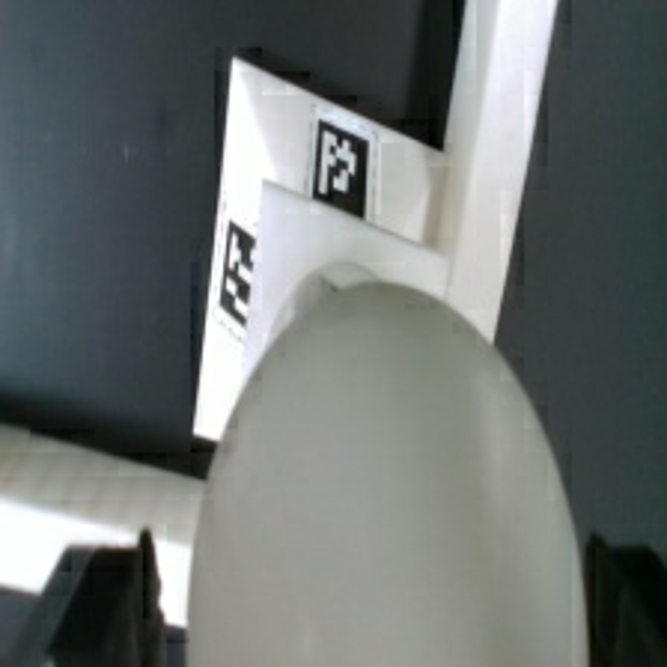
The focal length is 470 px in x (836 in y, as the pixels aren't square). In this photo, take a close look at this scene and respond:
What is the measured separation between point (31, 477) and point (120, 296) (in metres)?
0.049

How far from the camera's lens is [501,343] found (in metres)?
0.214

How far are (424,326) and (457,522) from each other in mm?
17

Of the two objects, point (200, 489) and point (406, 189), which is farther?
point (200, 489)

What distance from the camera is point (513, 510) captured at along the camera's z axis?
6.2 cm

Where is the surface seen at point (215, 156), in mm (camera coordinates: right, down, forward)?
(-48, -38, 183)

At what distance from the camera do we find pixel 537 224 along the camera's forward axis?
206 millimetres

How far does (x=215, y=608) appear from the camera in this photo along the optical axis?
0.062 m

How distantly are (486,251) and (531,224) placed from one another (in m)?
0.047

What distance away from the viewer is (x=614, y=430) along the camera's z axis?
0.752 ft

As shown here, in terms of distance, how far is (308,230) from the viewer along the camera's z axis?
0.128 meters

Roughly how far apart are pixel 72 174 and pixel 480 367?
0.167 metres

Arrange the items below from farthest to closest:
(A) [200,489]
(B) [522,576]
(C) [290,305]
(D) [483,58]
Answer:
(A) [200,489] > (D) [483,58] > (C) [290,305] > (B) [522,576]

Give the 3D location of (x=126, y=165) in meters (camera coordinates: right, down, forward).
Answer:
(-0.081, -0.035, 0.180)

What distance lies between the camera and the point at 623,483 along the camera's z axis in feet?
0.771

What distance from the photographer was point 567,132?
0.201 meters

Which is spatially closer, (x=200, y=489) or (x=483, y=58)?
(x=483, y=58)

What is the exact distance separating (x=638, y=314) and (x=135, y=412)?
0.744 feet

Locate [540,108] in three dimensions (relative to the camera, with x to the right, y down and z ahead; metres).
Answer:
(0.085, -0.052, 0.198)

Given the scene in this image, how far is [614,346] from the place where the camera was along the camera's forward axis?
0.726ft

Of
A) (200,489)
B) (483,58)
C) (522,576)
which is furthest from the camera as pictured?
(200,489)

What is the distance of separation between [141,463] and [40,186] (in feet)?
0.236

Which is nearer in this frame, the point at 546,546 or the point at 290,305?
the point at 546,546
